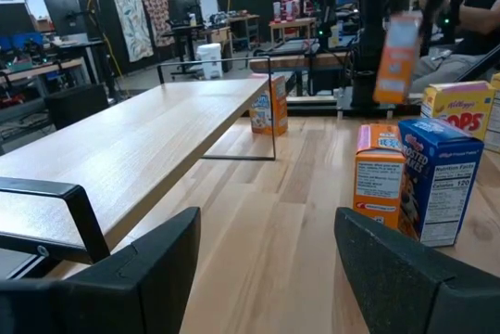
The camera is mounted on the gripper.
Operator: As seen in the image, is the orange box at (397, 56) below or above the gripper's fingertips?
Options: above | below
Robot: above
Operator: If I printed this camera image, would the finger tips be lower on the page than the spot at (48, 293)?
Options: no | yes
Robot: no
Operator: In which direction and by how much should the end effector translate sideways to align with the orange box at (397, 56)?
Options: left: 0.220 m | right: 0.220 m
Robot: right: 0.220 m
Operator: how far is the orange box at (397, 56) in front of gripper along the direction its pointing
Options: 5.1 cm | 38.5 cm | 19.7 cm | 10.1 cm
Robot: 38.5 cm
